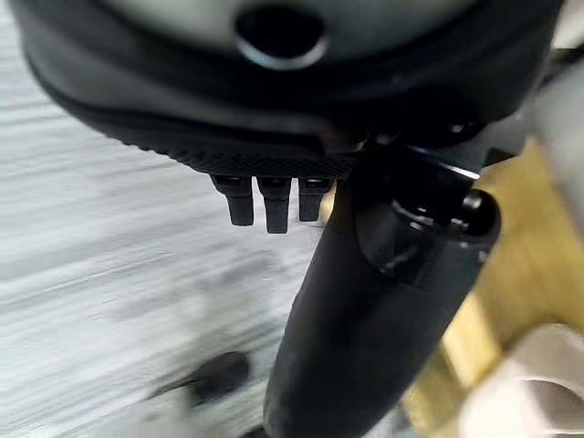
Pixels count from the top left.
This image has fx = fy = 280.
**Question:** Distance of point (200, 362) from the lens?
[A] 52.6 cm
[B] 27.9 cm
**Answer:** A

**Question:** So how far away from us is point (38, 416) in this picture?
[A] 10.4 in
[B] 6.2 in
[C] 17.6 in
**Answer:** C

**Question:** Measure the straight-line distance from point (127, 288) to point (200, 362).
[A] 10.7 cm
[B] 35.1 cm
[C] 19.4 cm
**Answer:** C

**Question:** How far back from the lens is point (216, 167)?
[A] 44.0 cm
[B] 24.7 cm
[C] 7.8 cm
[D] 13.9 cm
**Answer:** C

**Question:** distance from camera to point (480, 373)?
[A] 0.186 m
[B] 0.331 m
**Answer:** B

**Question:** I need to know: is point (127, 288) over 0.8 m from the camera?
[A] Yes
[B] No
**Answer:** B

